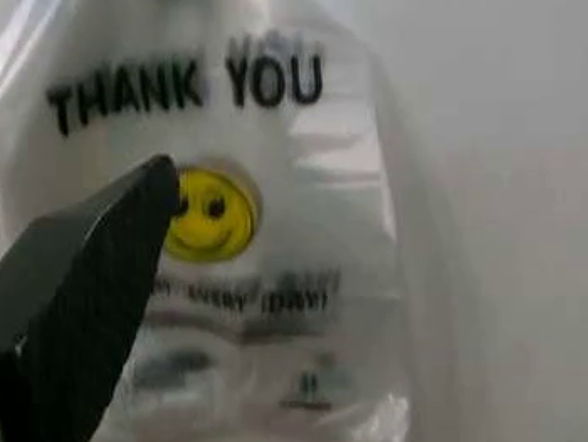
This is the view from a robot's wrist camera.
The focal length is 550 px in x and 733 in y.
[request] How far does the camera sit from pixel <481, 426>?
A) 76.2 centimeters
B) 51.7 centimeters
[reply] B) 51.7 centimeters
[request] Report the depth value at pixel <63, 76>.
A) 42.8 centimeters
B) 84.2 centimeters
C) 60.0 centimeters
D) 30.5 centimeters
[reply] A) 42.8 centimeters
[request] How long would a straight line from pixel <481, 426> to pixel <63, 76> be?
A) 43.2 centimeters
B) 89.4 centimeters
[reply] A) 43.2 centimeters
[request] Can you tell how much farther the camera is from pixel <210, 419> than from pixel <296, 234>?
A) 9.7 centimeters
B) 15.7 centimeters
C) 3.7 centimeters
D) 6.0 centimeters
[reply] A) 9.7 centimeters
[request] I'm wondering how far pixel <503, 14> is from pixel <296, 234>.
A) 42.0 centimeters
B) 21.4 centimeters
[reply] B) 21.4 centimeters
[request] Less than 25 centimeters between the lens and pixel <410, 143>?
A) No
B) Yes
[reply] A) No
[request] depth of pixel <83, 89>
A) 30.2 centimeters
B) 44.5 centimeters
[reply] B) 44.5 centimeters
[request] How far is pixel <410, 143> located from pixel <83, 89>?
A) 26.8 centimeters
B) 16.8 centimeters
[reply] A) 26.8 centimeters
